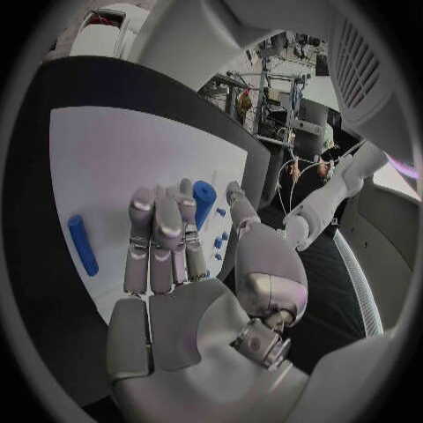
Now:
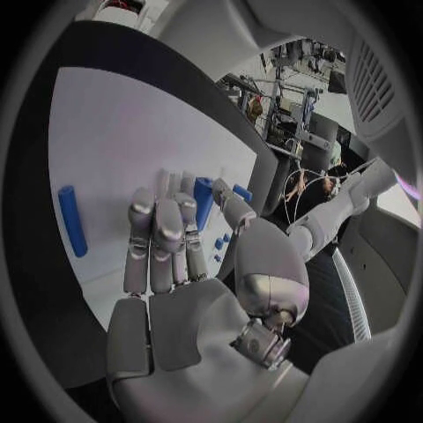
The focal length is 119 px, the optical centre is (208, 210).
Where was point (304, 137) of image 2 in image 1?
[295, 125]
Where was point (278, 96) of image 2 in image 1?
[266, 87]
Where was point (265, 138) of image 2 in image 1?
[257, 131]
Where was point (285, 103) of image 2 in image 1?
[273, 93]
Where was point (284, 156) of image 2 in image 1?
[277, 146]
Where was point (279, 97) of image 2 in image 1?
[267, 88]
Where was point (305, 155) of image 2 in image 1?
[297, 142]
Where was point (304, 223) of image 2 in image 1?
[299, 212]
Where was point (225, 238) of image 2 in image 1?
[223, 236]
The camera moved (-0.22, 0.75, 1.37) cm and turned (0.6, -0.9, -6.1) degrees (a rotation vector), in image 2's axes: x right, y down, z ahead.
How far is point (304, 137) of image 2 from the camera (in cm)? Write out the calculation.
Match in image 1: (295, 125)
Lens distortion: too large to triangulate
Estimated depth ≈ 85.3 cm
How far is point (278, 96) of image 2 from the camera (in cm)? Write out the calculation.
Match in image 1: (266, 87)
Lens distortion: too large to triangulate
Estimated depth ≈ 91.0 cm
